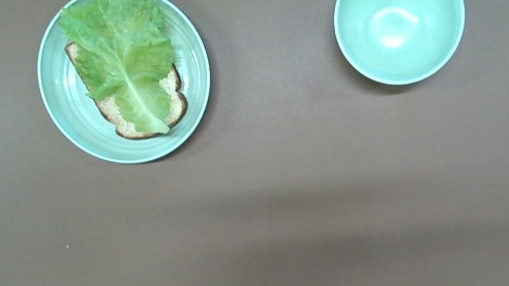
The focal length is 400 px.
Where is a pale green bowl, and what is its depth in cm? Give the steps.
Location: (399, 10)
Edges: (334, 17), (463, 17)
Size in pixels = 463 - 334 = 129 px
Real size ≈ 13.5 cm
Distance from the camera = focal length × real size / size in pixels = 400 × 13.5 / 129 = 41.9 cm
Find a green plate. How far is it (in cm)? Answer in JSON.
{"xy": [72, 109], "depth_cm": 47.3}
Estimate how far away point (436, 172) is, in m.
0.490
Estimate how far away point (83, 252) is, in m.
0.514
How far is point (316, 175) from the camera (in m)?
0.493
